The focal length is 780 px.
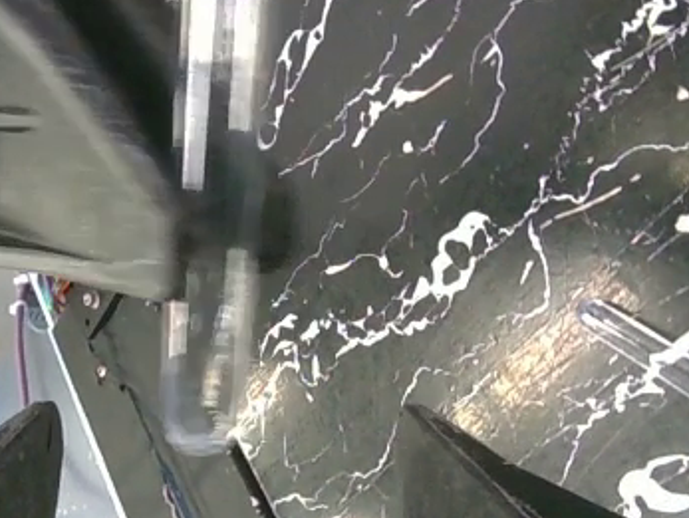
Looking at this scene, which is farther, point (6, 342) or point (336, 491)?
point (6, 342)

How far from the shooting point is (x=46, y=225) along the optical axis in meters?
0.11

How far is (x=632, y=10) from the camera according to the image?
1.082ft

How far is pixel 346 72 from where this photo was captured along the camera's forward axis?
429 mm

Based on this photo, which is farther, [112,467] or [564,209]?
[112,467]

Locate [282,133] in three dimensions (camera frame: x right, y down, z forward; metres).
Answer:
(-0.037, -0.072, 0.458)

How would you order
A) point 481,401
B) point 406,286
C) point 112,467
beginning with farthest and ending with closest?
point 112,467 > point 406,286 > point 481,401

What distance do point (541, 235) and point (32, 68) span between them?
0.27 metres

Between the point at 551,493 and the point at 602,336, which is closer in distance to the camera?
the point at 551,493

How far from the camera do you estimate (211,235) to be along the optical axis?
0.11 m

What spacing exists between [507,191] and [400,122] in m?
0.07

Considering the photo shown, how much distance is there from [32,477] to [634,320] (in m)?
0.26

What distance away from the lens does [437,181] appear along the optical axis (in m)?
0.38

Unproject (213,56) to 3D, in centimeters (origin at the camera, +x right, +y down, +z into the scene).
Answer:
(-1.7, -2.5, 9.8)

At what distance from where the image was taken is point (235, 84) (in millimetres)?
101

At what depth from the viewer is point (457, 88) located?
1.250ft

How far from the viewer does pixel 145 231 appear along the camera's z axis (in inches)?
3.92

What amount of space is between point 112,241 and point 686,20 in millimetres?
278

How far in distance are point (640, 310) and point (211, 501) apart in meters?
0.28

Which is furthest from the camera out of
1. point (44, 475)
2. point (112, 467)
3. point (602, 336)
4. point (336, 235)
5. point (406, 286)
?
point (112, 467)

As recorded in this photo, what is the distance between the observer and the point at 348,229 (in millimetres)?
417

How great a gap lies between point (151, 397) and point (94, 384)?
75mm

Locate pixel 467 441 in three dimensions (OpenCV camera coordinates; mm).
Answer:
(18, 28, 119)
